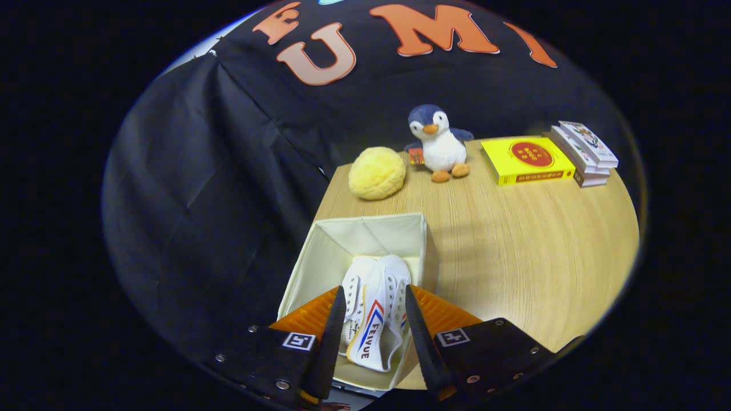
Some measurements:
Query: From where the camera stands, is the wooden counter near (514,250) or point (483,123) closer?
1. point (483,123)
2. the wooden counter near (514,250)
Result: 2
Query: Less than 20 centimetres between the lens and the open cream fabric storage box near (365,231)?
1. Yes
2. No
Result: 2
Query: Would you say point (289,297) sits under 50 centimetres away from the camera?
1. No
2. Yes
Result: 2
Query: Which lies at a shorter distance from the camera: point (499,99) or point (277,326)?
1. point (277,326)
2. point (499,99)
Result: 1
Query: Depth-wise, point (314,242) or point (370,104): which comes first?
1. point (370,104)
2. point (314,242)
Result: 2
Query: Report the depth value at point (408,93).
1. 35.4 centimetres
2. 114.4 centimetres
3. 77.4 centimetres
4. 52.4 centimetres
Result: 4
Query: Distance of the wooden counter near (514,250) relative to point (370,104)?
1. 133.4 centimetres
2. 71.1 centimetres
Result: 2
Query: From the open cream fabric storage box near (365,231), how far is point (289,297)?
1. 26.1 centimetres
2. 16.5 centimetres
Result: 2
